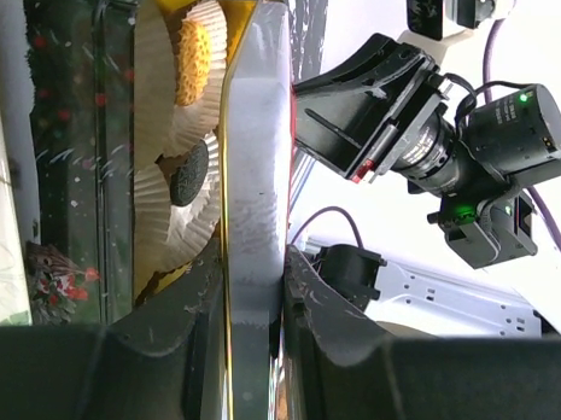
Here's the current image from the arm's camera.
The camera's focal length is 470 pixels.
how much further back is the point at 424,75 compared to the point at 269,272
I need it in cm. about 19.9 centimetres
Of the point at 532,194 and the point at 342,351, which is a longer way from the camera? the point at 532,194
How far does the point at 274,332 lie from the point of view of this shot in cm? about 13.0 centimetres
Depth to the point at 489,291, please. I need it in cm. about 59.9 centimetres
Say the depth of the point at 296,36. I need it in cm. about 53.1 centimetres
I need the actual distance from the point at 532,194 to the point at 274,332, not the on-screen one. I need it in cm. about 40.2 centimetres
